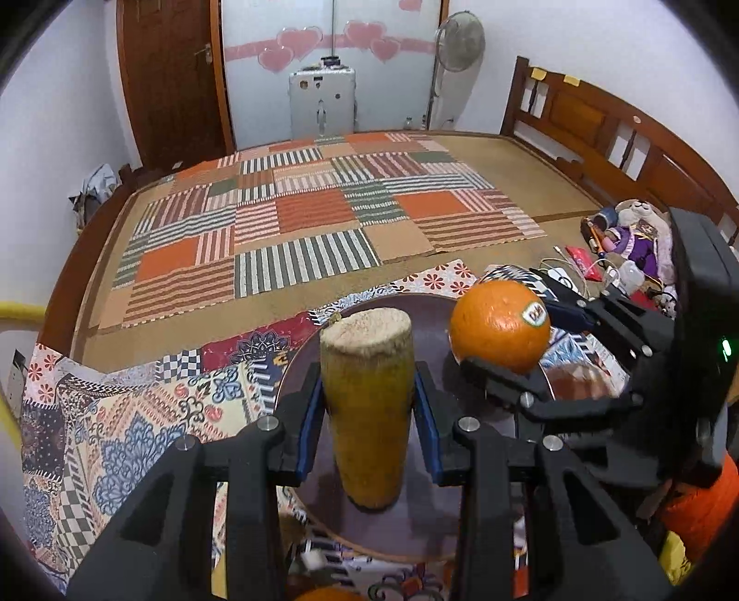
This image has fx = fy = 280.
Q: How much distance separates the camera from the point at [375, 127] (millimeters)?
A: It's 1822 mm away.
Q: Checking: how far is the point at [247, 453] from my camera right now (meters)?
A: 0.063 m from the camera.
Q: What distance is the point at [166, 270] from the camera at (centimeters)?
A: Around 53.3 cm.
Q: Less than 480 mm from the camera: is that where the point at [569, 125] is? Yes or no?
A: No.
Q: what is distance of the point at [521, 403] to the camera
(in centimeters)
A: Roughly 11.4 cm from the viewpoint.
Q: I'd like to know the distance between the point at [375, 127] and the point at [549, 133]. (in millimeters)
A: roughly 1244 mm
